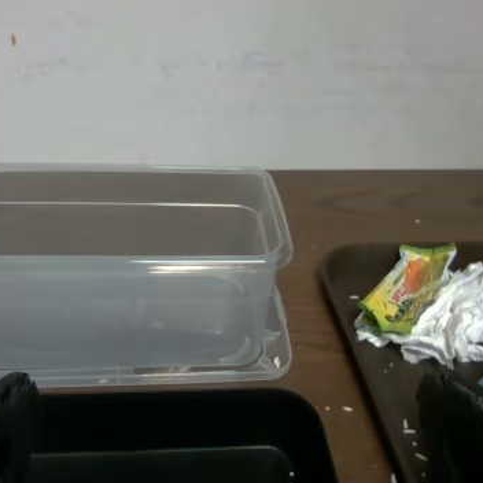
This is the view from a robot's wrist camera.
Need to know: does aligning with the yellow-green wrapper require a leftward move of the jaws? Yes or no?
no
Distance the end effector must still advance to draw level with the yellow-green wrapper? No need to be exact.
24 centimeters
